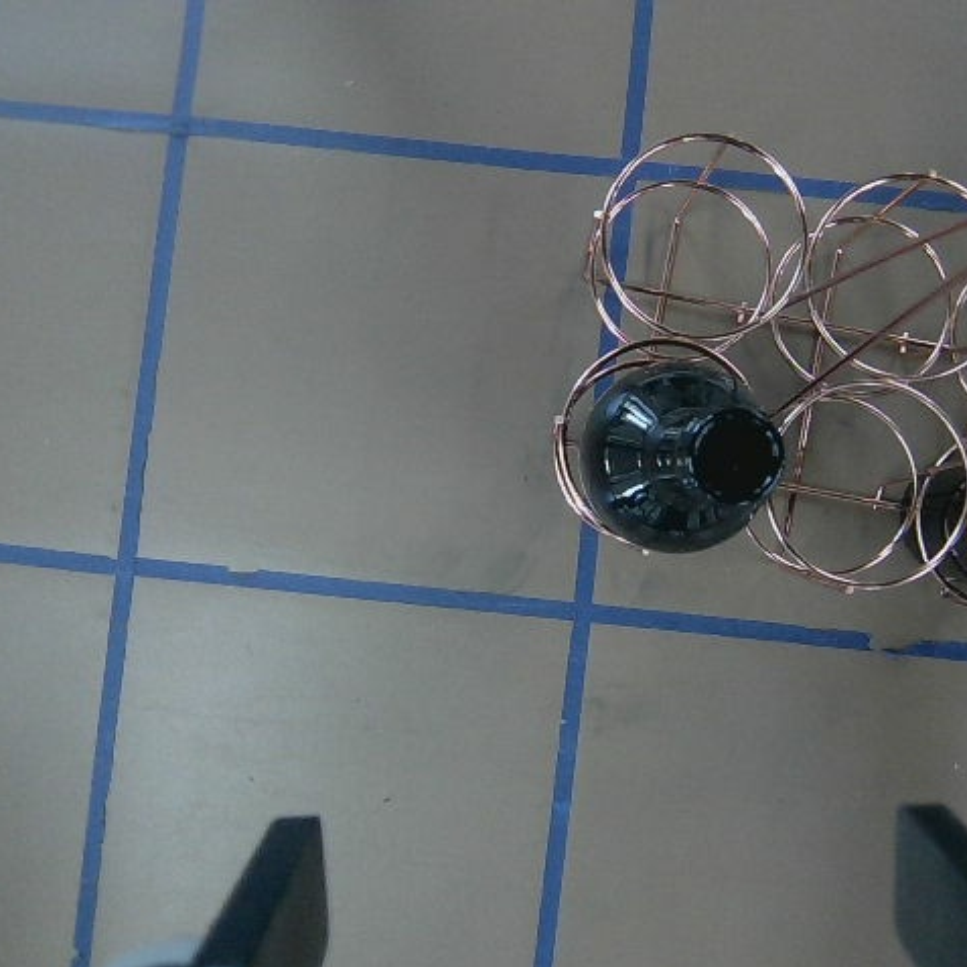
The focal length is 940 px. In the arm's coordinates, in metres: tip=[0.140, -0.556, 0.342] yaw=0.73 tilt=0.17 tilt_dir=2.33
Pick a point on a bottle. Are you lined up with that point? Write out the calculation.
Bottle: pixel (684, 457)
Going straight down, the gripper lands at: (563, 645)
Offset right in the image ≈ 0.028 m
Offset up in the image ≈ 0.073 m
Image right, in the arm's axes = (cos(yaw), sin(yaw)) = (cos(0.73), sin(0.73)) = (0.745, 0.667)
Image up, in the arm's axes = (-sin(yaw), cos(yaw)) = (-0.667, 0.745)
Move = offset right * image right + offset up * image up = 0.028 * (0.745, 0.667) + 0.073 * (-0.667, 0.745) = (-0.028, 0.073) m
New position = tip + move = (0.140, -0.556) + (-0.028, 0.073) = (0.112, -0.483) m
Distance to move = sqrt((-0.028)^2 + 0.073^2) = 0.078 m
Lined up (within 0.02 m)? 0.078 >= 0.02, so no
